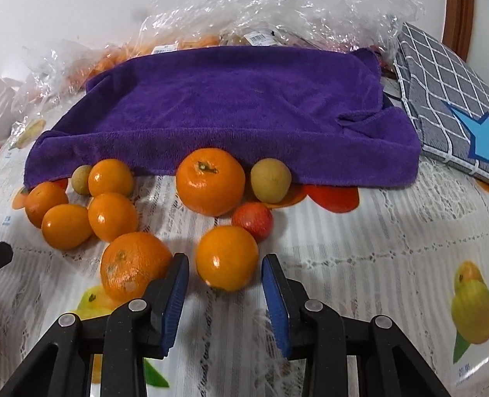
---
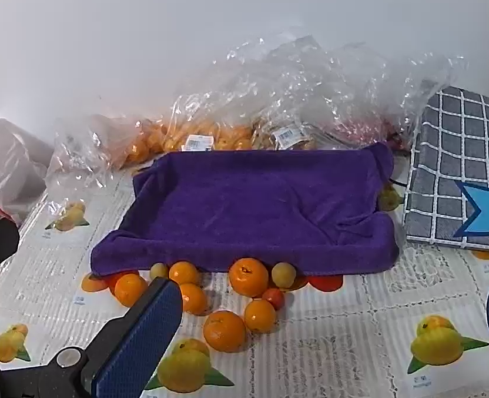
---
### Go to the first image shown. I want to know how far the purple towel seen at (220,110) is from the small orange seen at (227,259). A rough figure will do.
It comes to 0.16 m.

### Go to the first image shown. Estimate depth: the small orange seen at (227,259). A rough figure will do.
Roughly 0.11 m from the viewpoint.

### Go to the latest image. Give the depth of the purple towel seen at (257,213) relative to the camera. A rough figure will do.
It's 0.49 m away.

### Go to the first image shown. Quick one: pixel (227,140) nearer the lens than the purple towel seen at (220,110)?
yes

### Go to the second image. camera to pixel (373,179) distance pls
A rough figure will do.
Approximately 0.46 m.

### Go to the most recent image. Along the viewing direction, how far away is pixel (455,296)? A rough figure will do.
Close to 0.33 m.

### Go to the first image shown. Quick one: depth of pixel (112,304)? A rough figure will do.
Roughly 0.11 m from the viewpoint.

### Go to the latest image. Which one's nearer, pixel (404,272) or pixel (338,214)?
Should be pixel (404,272).

